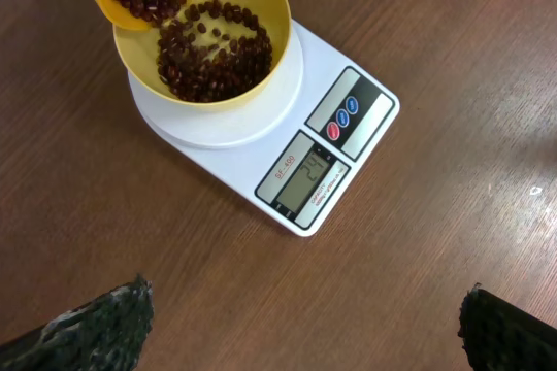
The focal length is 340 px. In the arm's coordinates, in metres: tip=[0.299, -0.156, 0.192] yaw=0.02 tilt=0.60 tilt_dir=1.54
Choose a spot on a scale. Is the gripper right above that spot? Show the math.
Scale: pixel (285, 147)
Spot straight below the gripper: (302, 258)
Gap right in the picture ≈ -0.016 m
Gap up in the picture ≈ 0.092 m
Picture right, in the arm's axes = (cos(yaw), sin(yaw)) = (cos(0.02), sin(0.02)) = (1.000, 0.020)
Picture up, in the arm's axes = (-sin(yaw), cos(yaw)) = (-0.020, 1.000)
Move = gap right * picture right + gap up * picture up = -0.016 * (1.000, 0.020) + 0.092 * (-0.020, 1.000) = (-0.018, 0.092) m
Target = tip + move = (0.299, -0.156) + (-0.018, 0.092) = (0.281, -0.064) m
Length of the move = sqrt((-0.018)^2 + 0.092^2) = 0.094 m
Lined up (within 0.02 m)? 0.094 >= 0.02, so no
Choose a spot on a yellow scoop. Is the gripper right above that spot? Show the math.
Yellow scoop: pixel (118, 14)
Spot straight below the gripper: (302, 258)
Gap right in the picture ≈ -0.125 m
Gap up in the picture ≈ 0.161 m
Picture right, in the arm's axes = (cos(yaw), sin(yaw)) = (cos(0.02), sin(0.02)) = (1.000, 0.020)
Picture up, in the arm's axes = (-sin(yaw), cos(yaw)) = (-0.020, 1.000)
Move = gap right * picture right + gap up * picture up = -0.125 * (1.000, 0.020) + 0.161 * (-0.020, 1.000) = (-0.128, 0.159) m
Target = tip + move = (0.299, -0.156) + (-0.128, 0.159) = (0.171, 0.003) m
Length of the move = sqrt((-0.128)^2 + 0.159^2) = 0.204 m
Lined up (within 0.02 m)? 0.204 >= 0.02, so no
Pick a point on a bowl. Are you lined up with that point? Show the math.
Bowl: pixel (136, 42)
Spot straight below the gripper: (302, 258)
Gap right in the picture ≈ -0.118 m
Gap up in the picture ≈ 0.148 m
Picture right, in the arm's axes = (cos(yaw), sin(yaw)) = (cos(0.02), sin(0.02)) = (1.000, 0.020)
Picture up, in the arm's axes = (-sin(yaw), cos(yaw)) = (-0.020, 1.000)
Move = gap right * picture right + gap up * picture up = -0.118 * (1.000, 0.020) + 0.148 * (-0.020, 1.000) = (-0.121, 0.146) m
Target = tip + move = (0.299, -0.156) + (-0.121, 0.146) = (0.178, -0.010) m
Length of the move = sqrt((-0.121)^2 + 0.146^2) = 0.190 m
Lined up (within 0.02 m)? 0.190 >= 0.02, so no
